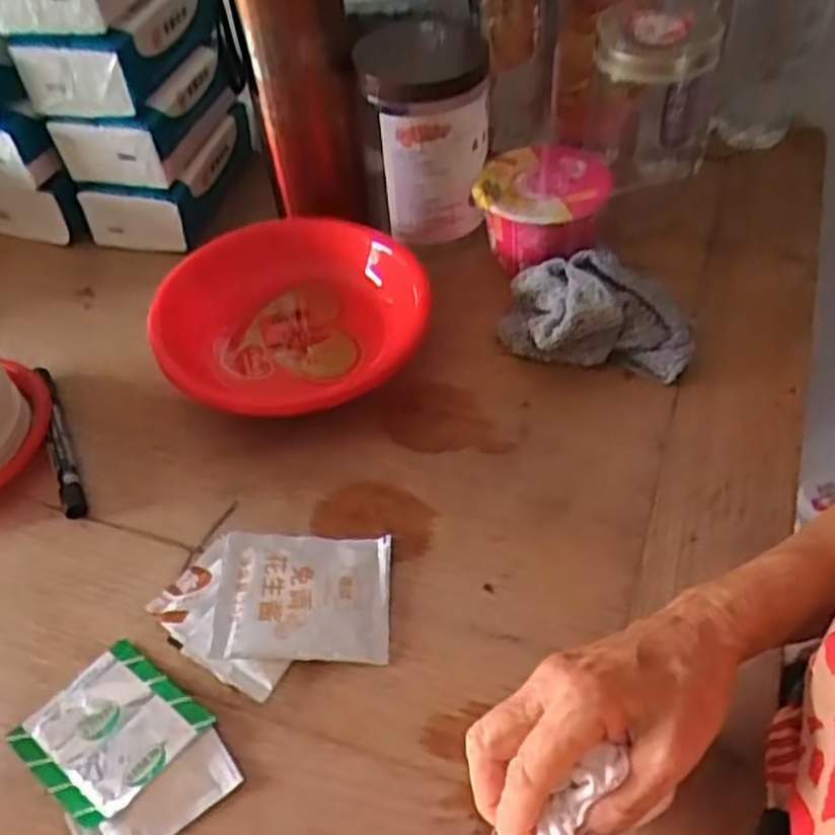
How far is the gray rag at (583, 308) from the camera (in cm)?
56.5
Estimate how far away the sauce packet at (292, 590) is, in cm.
46.0
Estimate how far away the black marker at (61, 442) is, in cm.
54.2
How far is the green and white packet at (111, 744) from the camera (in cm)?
41.8
